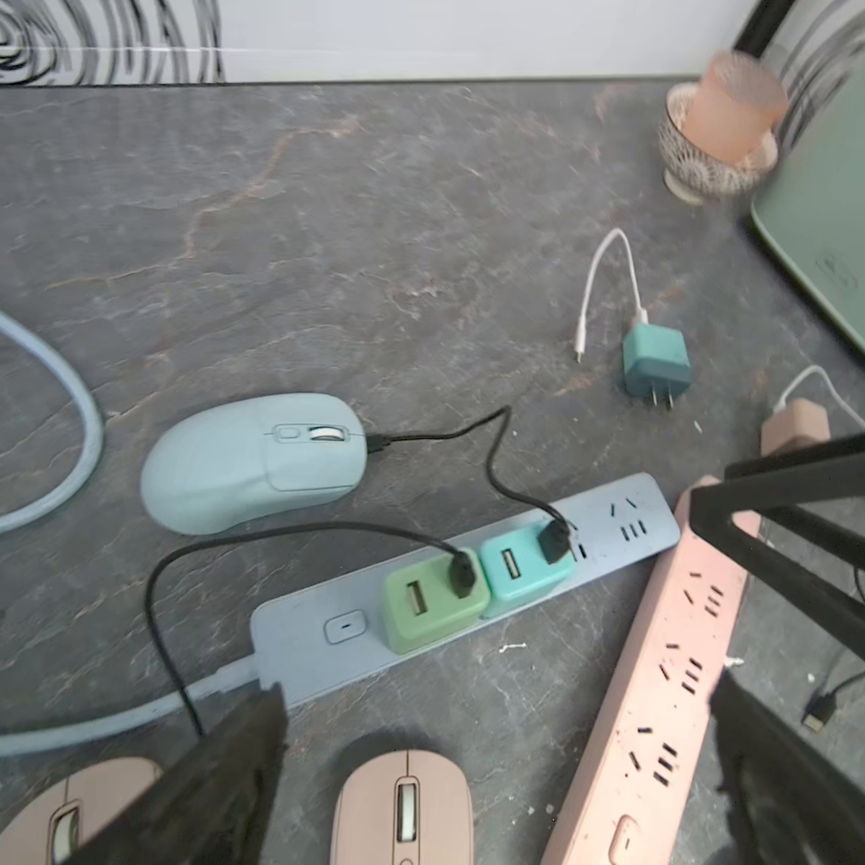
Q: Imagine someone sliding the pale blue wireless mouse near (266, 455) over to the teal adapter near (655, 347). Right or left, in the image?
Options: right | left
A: right
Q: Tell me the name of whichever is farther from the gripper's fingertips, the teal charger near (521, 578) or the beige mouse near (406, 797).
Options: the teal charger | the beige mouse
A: the beige mouse
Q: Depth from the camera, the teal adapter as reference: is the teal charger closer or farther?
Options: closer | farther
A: closer
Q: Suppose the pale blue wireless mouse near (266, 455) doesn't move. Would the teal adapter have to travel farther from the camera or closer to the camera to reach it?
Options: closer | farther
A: closer
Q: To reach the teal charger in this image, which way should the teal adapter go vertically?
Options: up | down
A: down
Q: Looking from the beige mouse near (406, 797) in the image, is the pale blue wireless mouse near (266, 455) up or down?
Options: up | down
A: up
